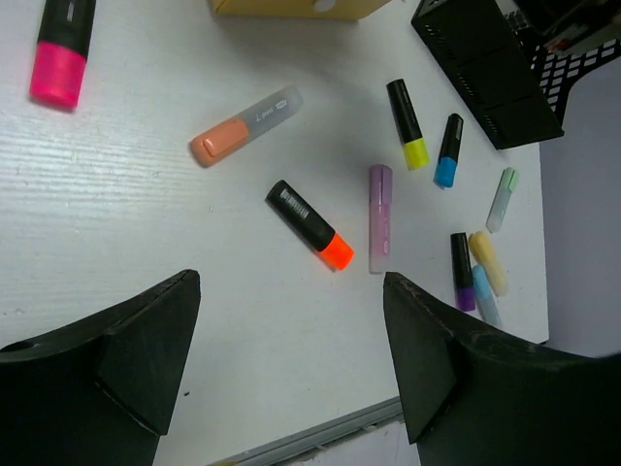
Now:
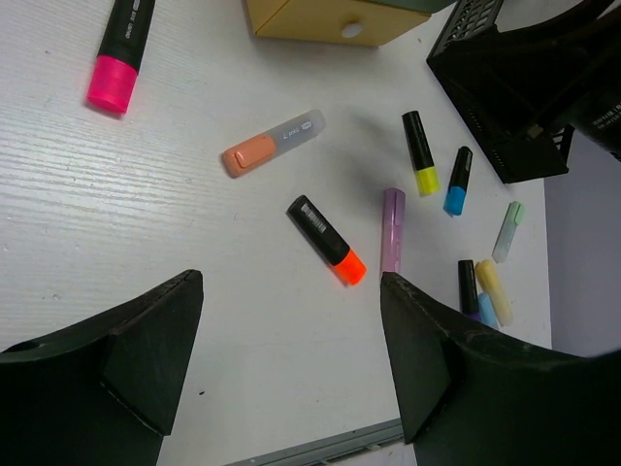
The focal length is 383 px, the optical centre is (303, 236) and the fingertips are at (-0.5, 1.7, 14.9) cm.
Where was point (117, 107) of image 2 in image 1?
[66, 100]
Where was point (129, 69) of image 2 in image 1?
[75, 56]
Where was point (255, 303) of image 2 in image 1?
[238, 296]
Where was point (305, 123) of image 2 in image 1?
[279, 102]
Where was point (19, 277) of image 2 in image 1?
out of view
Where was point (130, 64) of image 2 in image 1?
[76, 50]
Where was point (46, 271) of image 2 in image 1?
[4, 285]
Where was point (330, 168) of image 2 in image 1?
[310, 148]
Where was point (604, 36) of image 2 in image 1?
out of view
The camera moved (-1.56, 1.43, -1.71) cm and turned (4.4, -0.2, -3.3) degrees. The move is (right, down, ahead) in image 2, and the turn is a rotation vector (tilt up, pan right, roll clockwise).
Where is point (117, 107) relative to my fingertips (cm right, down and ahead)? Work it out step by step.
Match in image 1: (66, 100)
Lens distortion: small
Without the rotation = (66, 100) rotated by (-4.4, 0.2, 3.3) degrees = (81, 120)
Disparity in x = 81 - 117 = -36 px
Pixels from centre = 81 - 303 = -222 px
Depth = (focal length * move right - pixels from centre * move ahead) / disparity = (383 * (-1.56) - (-222) * (-1.71)) / (-36) = (-597.48 - 379.62) / (-36) = -977.1 / (-36) = 27.1 cm
Right of the camera ≈ -13.3 cm
Down from the camera ≈ -9.3 cm
Offset = (right, down, depth) - fingertips = (-13.3, -9.3, 27.1) - (-0.5, 1.7, 14.9) = (-12.8, -11.0, 12.2) cm
Between the fingers? no
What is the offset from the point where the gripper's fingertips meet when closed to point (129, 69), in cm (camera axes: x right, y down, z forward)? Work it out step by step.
Match in image 1: (75, 56)
Lens distortion: small
Without the rotation = (75, 56) rotated by (-4.4, 0.2, 3.3) degrees = (94, 79)
Disparity in x = 94 - 129 = -35 px
Pixels from centre = 94 - 303 = -209 px
Depth = (focal length * move right - pixels from centre * move ahead) / disparity = (383 * (-1.56) - (-209) * (-1.71)) / (-35) = (-597.48 - 357.39) / (-35) = -954.87 / (-35) = 27.3 cm
Right of the camera ≈ -12.6 cm
Down from the camera ≈ -12.1 cm
Offset = (right, down, depth) - fingertips = (-12.6, -12.1, 27.3) - (-0.5, 1.7, 14.9) = (-12.1, -13.8, 12.4) cm
Between the fingers? no
